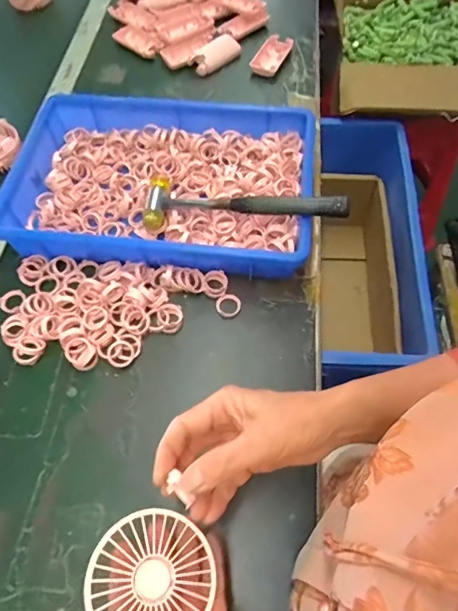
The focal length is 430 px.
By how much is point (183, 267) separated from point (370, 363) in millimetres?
310

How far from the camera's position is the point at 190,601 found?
294mm

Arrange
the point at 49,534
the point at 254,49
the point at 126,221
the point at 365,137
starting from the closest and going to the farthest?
the point at 49,534
the point at 126,221
the point at 254,49
the point at 365,137

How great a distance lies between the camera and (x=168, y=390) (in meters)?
0.453

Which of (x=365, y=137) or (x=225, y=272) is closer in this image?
(x=225, y=272)

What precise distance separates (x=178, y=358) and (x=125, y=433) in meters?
0.093

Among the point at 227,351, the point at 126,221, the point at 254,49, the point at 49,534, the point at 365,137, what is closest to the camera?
the point at 49,534

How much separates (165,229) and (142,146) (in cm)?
15.3

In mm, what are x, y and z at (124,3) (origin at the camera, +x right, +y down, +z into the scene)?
(-189, -546, 778)

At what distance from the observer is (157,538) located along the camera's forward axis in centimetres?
30.9

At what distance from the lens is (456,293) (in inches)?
28.95

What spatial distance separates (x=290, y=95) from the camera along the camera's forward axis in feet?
2.227

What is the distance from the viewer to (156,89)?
2.249 ft

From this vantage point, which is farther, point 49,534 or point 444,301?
point 444,301

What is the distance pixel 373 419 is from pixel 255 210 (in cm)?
26.7

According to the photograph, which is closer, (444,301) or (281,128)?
(281,128)

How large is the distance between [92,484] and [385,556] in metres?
0.289

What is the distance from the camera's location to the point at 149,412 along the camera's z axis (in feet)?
1.454

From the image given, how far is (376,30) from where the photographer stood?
935 mm

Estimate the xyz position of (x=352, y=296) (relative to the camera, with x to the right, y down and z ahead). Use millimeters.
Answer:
(259, -19, 898)

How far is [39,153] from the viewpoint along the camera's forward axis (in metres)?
0.570

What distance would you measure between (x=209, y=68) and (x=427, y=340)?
0.540 meters

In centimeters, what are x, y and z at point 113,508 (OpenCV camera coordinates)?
(-10.8, 18.9, 40.0)
